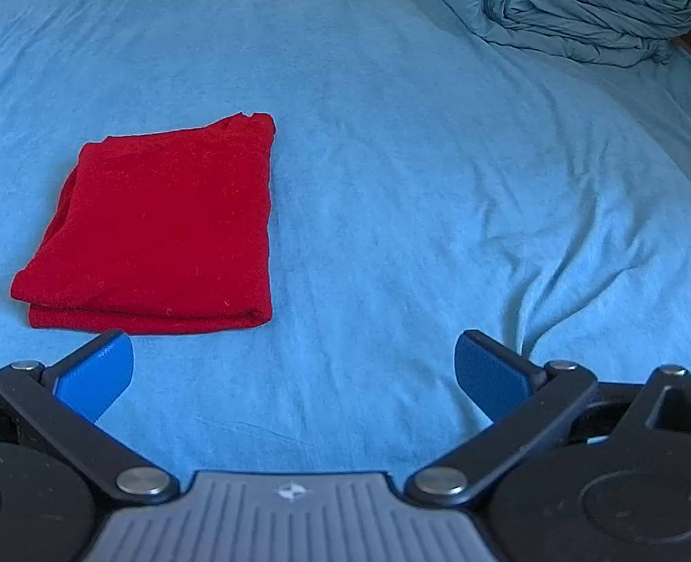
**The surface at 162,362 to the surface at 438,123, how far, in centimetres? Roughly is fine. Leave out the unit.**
45

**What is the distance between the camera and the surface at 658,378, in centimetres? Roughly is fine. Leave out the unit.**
8

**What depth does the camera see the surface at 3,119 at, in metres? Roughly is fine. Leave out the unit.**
0.62

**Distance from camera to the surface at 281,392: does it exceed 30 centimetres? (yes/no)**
yes

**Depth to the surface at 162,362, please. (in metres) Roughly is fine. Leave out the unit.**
0.40

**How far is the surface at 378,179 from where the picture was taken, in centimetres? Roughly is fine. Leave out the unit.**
56

